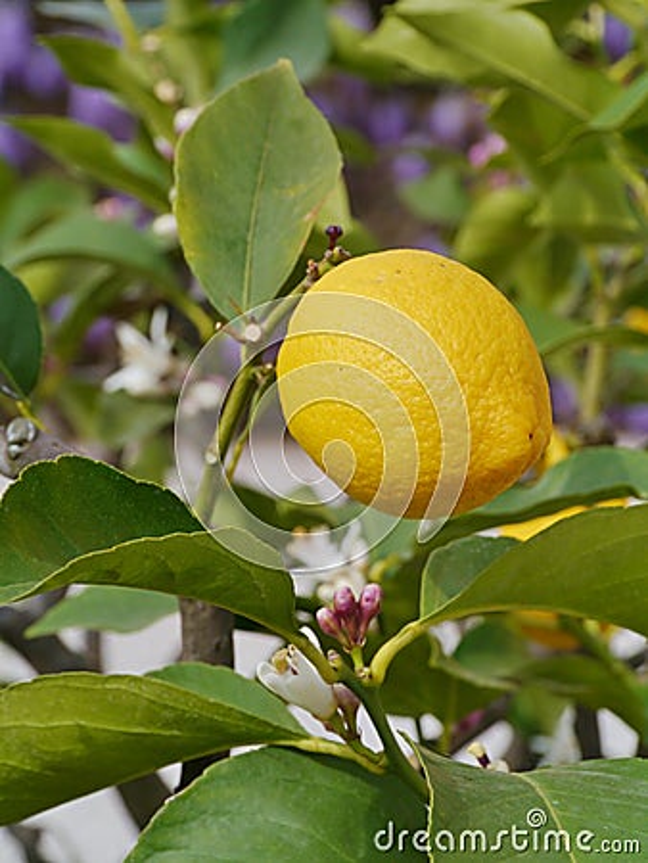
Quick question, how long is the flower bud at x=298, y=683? ~2.2 centimetres
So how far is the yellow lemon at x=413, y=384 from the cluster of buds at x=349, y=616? ~6.8 centimetres
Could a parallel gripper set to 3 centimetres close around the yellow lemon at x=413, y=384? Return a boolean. false
